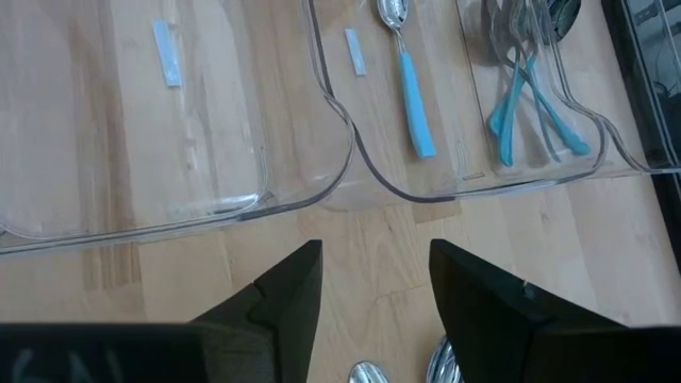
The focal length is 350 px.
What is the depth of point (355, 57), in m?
0.269
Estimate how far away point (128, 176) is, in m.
0.194
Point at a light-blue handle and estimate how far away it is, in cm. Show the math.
Position in the image: (419, 131)
Edge pixels: (400, 55), (427, 158)
Size in pixels = sqrt((427 - 400)^2 + (158 - 55)^2) = 106 px
Physical size ≈ 9.0 cm
Distance from the camera = focal length * physical size / size in pixels = 350 * 9.0 / 106 = 29.7 cm
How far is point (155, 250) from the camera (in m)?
0.193
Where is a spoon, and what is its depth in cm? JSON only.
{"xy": [394, 20], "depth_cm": 29.0}
